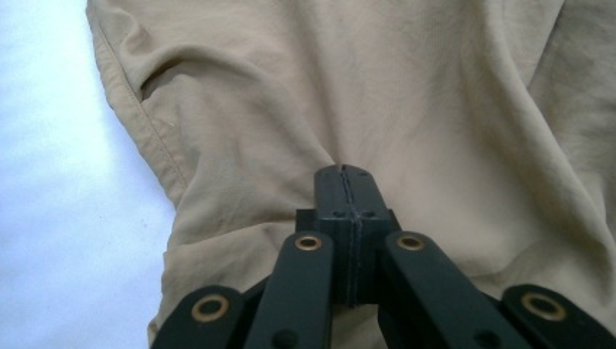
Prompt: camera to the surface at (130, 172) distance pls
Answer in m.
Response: approx. 0.123 meters

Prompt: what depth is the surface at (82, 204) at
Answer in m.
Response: approx. 0.118 meters

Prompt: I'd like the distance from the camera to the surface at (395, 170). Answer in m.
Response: approx. 0.117 meters

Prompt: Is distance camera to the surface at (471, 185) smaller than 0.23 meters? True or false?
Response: true

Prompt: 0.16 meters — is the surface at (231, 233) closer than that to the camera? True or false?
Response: true

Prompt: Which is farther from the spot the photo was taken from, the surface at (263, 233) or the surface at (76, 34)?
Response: the surface at (76, 34)

